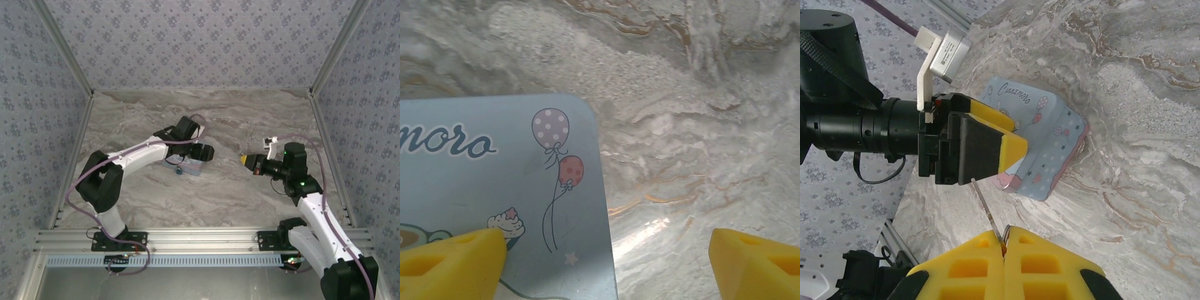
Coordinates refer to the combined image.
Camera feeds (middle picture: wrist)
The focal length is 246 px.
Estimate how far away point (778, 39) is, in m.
0.26
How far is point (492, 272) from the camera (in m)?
0.09
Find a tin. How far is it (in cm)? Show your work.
Position in the image: (494, 187)
Edge pixels: (509, 96), (509, 288)
Size in pixels = 288 - 96 = 192 px
Actual size ≈ 7.6 cm
Depth = focal length · actual size / size in pixels = 246 · 7.6 / 192 = 9.7 cm
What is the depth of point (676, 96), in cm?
21.4
